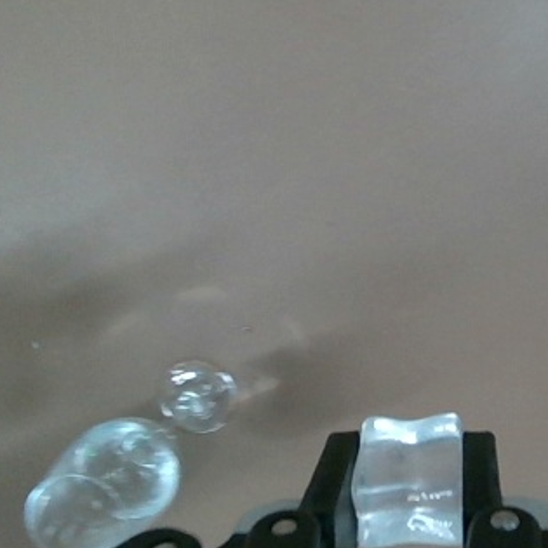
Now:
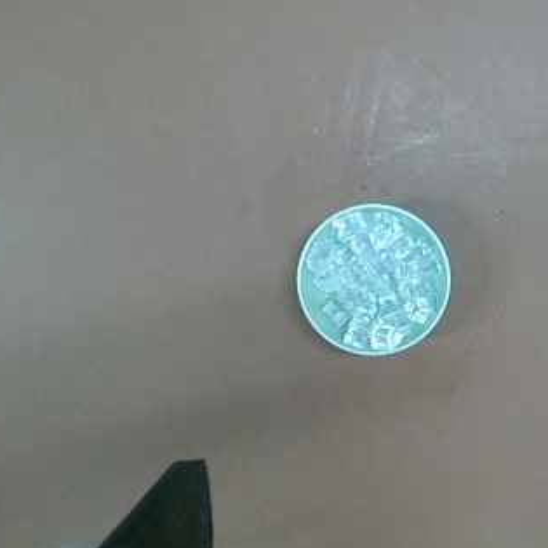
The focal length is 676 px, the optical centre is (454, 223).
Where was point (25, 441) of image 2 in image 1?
[376, 323]
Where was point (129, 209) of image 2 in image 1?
[451, 55]
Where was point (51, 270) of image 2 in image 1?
[378, 136]
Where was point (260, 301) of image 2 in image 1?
out of view
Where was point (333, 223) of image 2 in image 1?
out of view
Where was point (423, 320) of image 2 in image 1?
out of view
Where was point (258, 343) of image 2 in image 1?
out of view
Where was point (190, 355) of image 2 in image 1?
[537, 207]
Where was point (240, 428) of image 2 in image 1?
out of view
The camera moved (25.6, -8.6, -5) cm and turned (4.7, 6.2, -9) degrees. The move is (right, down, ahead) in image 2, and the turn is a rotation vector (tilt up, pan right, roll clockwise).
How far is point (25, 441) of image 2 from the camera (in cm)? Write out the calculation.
Same point in image 1: (376, 323)
Lens distortion: too large to triangulate
Depth ≈ 63.2 cm
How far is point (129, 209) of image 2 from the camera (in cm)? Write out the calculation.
Same point in image 1: (451, 55)
Lens distortion: small
Corrected for the turn = (451, 55) rotated by (-4.7, -6.2, 9) degrees = (400, 108)
Shift in x = 400 - 129 = 271 px
Pixels from centre = 400 - 454 = -54 px
Depth = (focal length × move right - pixels from centre × move ahead) / shift = (676 × 25.6 - (-54) × (-5)) / 271 = (17305.6 - 270) / 271 = 17035.6 / 271 = 62.9 cm
